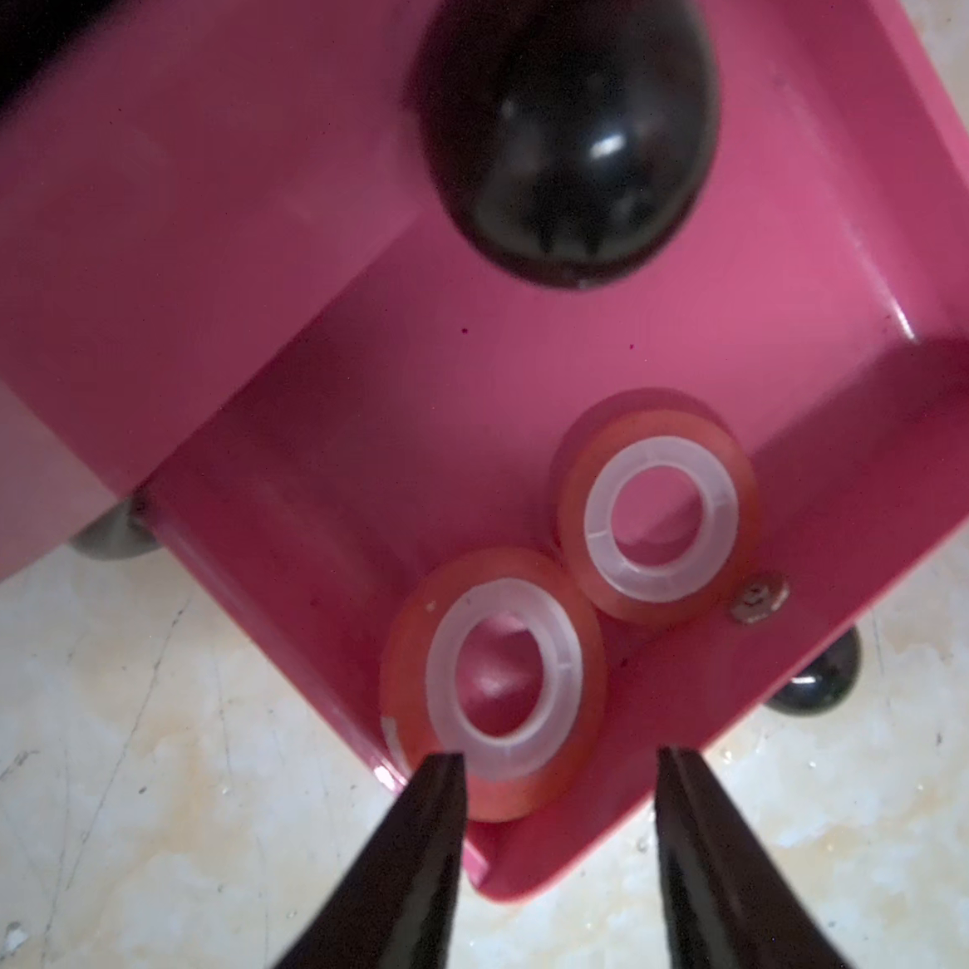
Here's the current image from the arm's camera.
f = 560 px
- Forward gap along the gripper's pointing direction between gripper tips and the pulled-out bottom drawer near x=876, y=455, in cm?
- Looks like 7.4 centimetres.
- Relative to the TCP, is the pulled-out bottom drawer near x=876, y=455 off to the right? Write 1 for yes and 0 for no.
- 1
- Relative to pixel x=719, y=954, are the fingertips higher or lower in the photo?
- The fingertips are higher in the photo.
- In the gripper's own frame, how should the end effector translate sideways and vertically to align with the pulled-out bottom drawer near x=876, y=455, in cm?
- Move 8.7 centimetres to the right and 2.1 centimetres up.
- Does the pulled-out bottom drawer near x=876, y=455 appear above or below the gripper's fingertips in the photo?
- In the photo, the pulled-out bottom drawer near x=876, y=455 is above the gripper's fingertips.
